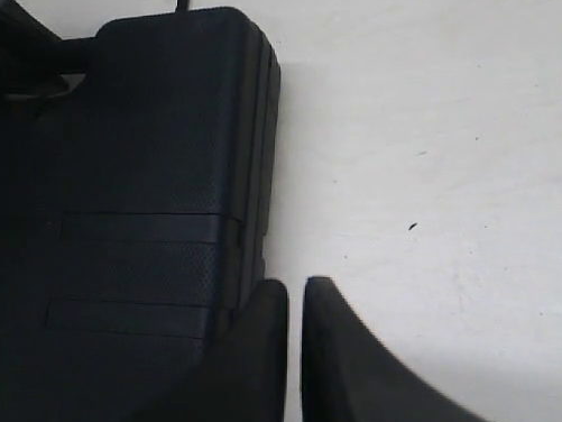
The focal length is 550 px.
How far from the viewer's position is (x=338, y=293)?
10.7cm

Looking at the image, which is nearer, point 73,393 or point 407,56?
point 73,393

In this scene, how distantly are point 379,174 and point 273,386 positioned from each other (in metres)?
0.212

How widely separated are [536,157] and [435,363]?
0.345 feet

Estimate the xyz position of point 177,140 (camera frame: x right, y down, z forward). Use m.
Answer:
(-0.045, -0.031, 0.241)

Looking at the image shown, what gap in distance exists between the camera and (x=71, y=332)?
23.5cm

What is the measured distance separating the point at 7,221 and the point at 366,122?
181 mm

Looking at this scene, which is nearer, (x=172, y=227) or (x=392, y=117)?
(x=172, y=227)

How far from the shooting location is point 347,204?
0.278 metres

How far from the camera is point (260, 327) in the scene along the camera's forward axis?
9.3cm

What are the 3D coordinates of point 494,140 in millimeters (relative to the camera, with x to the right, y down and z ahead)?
(102, -34, 265)

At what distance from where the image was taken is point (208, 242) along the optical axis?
8.92 inches

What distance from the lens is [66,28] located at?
0.360 meters

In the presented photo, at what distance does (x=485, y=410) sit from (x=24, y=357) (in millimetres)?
196

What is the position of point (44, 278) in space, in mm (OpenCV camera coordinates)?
(-104, 30, 245)

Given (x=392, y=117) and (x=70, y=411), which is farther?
(x=392, y=117)

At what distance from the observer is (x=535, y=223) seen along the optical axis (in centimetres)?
25.1

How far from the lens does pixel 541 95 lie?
0.867 ft

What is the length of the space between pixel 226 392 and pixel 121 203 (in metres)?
0.182

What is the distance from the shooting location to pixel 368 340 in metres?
0.090

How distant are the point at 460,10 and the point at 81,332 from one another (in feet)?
0.790
